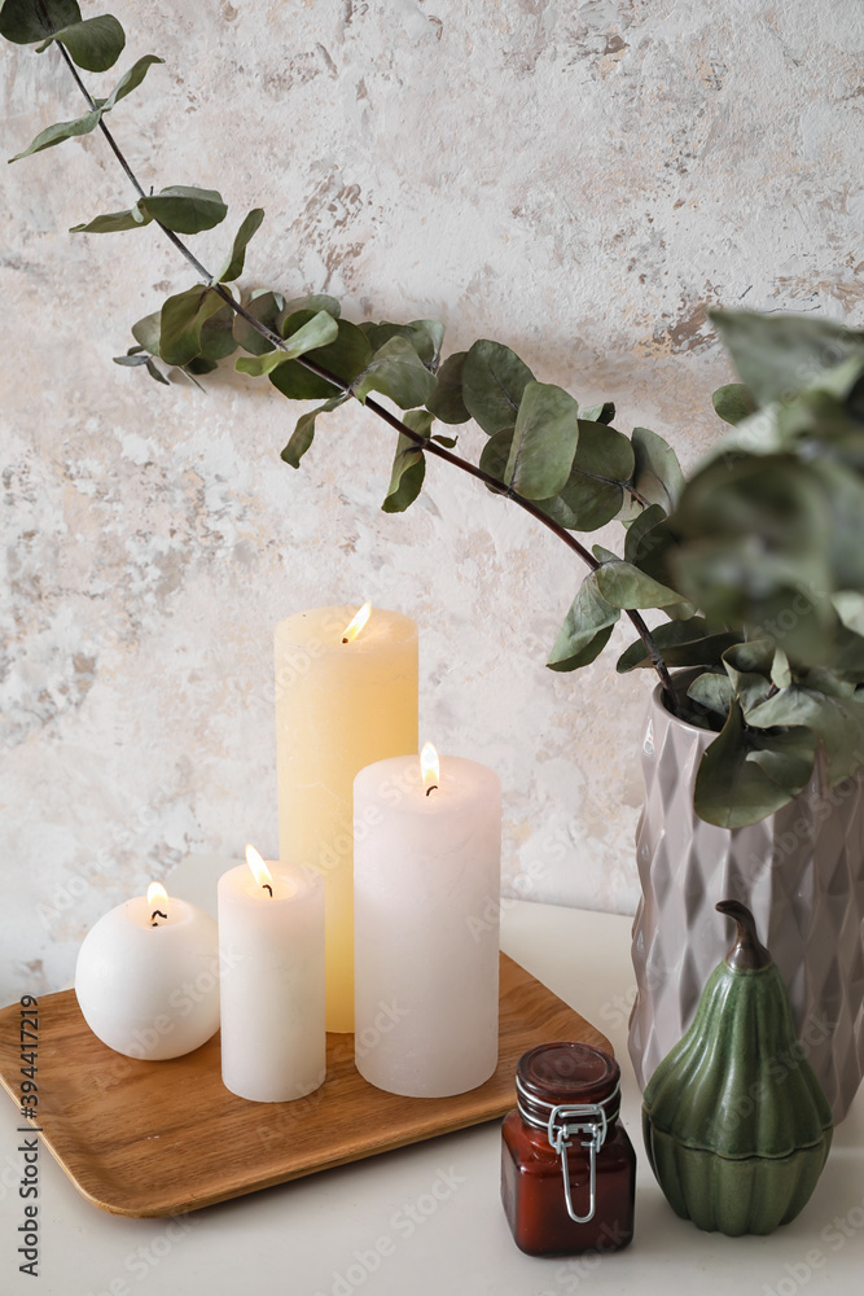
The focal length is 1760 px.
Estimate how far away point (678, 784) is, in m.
0.755
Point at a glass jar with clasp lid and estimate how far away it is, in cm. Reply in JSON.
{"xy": [566, 1155], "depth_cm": 69.7}
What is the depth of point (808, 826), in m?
0.730
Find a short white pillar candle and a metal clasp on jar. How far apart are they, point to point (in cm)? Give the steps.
Short white pillar candle: at (426, 925), depth ≈ 79.8 cm
Metal clasp on jar: at (592, 1142), depth ≈ 69.6 cm
Gap in the image plane ≈ 9.6 cm
Depth gap = 79.8 - 69.6 = 10.2 cm
Distance = sqrt(gap in the image plane^2 + depth gap^2) = sqrt(9.6^2 + 10.2^2) = 14.0 cm
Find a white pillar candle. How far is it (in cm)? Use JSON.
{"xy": [330, 749], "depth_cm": 86.6}
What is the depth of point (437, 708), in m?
1.053
